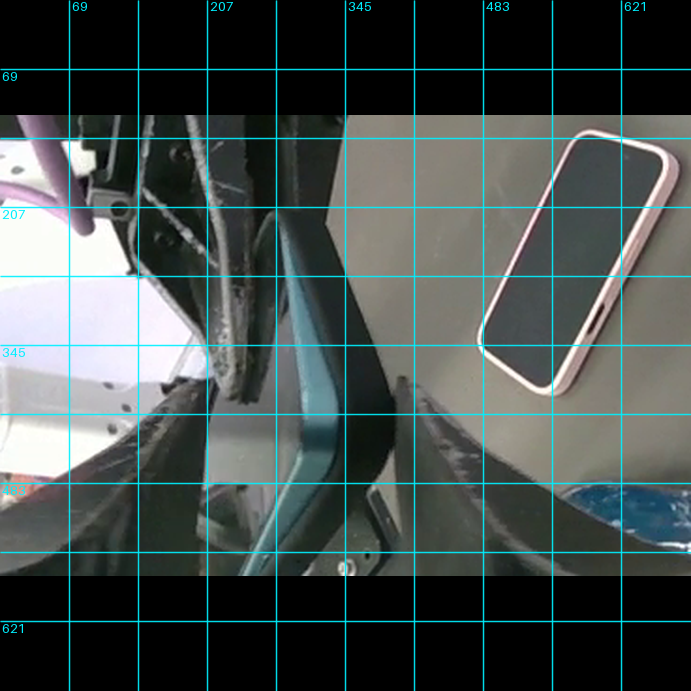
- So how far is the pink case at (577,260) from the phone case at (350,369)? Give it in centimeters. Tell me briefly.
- About 31.8cm.
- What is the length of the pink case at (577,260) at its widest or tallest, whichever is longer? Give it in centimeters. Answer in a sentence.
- I'd put the pink case at (577,260) at 15.2cm.
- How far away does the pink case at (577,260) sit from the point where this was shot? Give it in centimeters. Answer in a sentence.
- That's 42.2cm.
